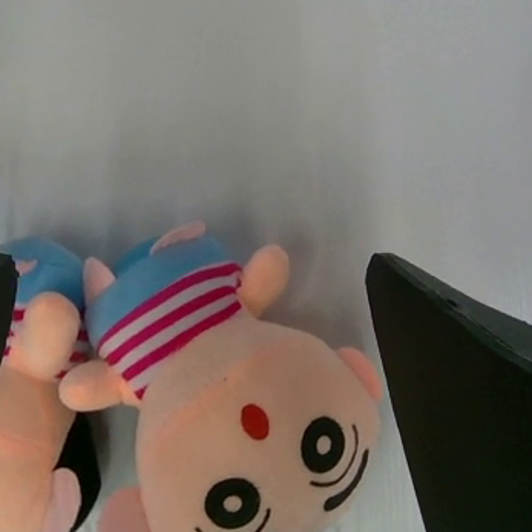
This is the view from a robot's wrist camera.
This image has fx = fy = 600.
What is the distance between the camera and the pink-limbed stuffed toy located at <258, 423>? (Unit: millimetres)
Answer:
Its depth is about 247mm.
Relative to my fingertips, how far to the side is the pink-limbed stuffed toy located at <258, 423>? (Unit: millimetres)
Answer:
Something like 26mm to the right.
Tell me the distance from the viewpoint to the striped shirt located at <200, 299>. (Unit: millimetres)
Answer:
295mm, roughly.
